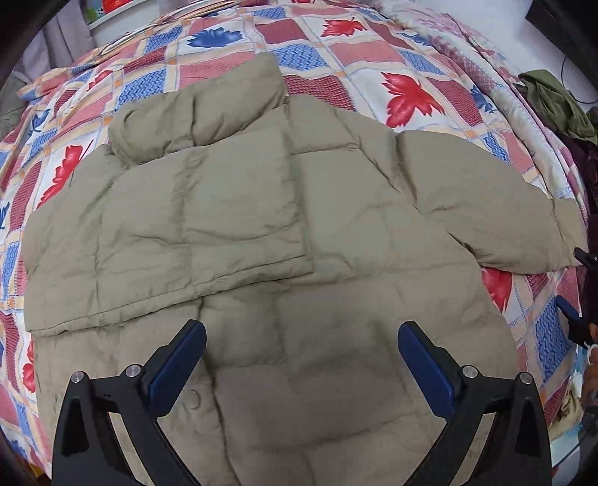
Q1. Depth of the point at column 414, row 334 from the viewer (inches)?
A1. 3.6 inches from the camera.

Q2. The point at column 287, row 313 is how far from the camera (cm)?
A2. It's about 16.0 centimetres away.

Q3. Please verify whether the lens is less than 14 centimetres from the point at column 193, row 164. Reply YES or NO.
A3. NO

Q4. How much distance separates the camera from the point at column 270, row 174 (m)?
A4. Depth: 0.190 metres.

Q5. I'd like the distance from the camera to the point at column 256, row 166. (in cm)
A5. Somewhere near 19.1 centimetres.

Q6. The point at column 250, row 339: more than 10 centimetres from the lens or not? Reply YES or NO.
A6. YES

